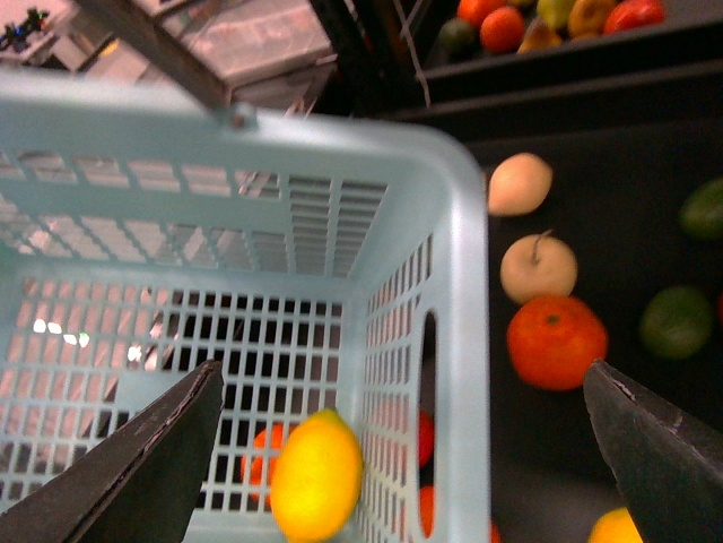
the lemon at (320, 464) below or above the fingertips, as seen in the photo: below
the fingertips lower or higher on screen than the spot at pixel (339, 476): higher
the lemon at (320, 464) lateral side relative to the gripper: left
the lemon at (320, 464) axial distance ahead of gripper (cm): 13.6
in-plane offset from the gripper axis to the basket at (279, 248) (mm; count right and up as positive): (-70, -81)
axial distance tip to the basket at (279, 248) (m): 0.227
